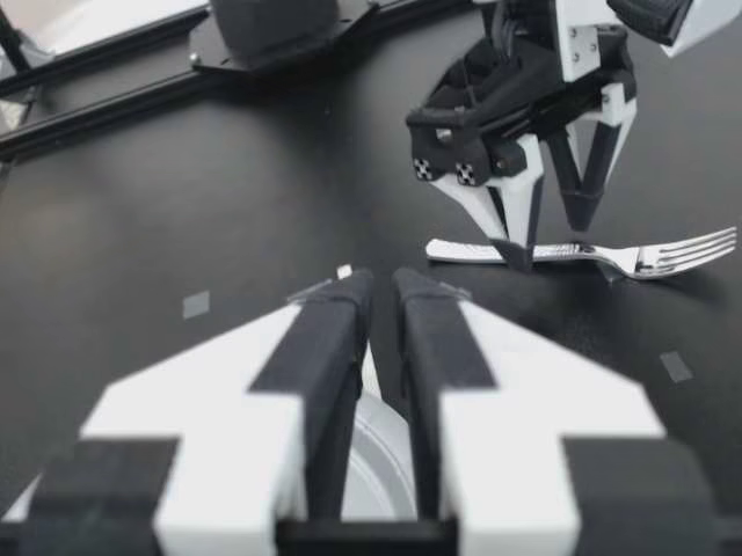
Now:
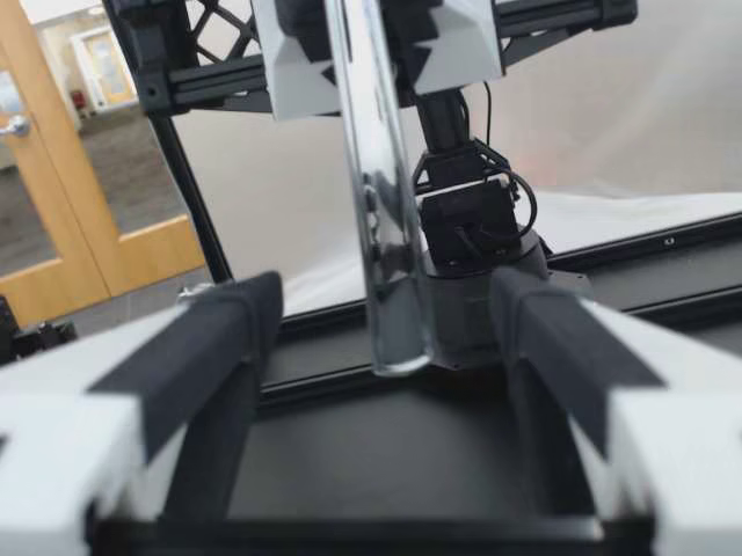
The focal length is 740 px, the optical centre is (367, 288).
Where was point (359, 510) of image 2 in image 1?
[177, 197]
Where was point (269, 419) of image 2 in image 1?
[74, 144]
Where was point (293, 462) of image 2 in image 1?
[107, 174]
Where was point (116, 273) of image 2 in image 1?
out of view
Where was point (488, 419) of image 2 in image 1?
[285, 108]
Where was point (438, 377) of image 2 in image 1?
[235, 81]
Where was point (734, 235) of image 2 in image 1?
out of view
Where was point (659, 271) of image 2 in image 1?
out of view
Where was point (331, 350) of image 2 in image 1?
[124, 76]
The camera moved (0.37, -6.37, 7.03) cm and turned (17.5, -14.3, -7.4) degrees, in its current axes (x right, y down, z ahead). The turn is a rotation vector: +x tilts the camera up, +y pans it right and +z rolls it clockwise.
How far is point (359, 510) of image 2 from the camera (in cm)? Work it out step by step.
Match in image 1: (177, 197)
Lens distortion: small
Without the rotation = (177, 197) rotated by (-17.5, 14.3, 7.4) degrees = (364, 413)
Disparity in y = 413 - 510 = -97 px
Pixels from centre = 413 - 288 = 125 px
Depth = (focal length · move down - pixels from centre · move ahead) / disparity = (740 · (-6.37) - 125 · 7.03) / (-97) = (-4713.8 - 878.75) / (-97) = -5592.55 / (-97) = 57.7 cm
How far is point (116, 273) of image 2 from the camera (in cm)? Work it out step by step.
Match in image 1: out of view, so can't triangulate
Estimated depth ≈ 412.2 cm
